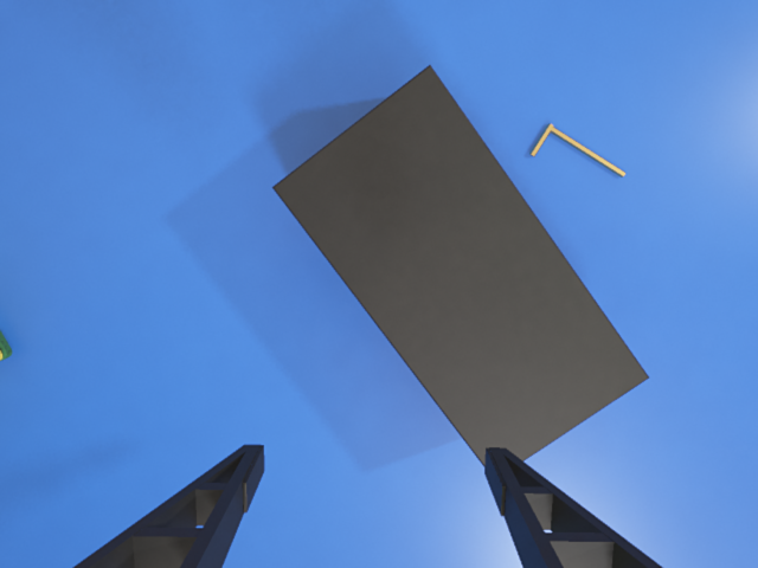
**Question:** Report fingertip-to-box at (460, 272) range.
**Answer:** 8.9cm

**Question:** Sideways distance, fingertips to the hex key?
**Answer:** right 9.2cm

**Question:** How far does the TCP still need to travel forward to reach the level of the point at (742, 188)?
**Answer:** 11.5cm

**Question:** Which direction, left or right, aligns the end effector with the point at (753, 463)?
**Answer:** right

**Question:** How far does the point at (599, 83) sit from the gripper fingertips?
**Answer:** 19.9cm

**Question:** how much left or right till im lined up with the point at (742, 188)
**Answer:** right 17.2cm

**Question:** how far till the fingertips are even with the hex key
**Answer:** 11.5cm

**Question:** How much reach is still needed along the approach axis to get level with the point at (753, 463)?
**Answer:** 11.4cm

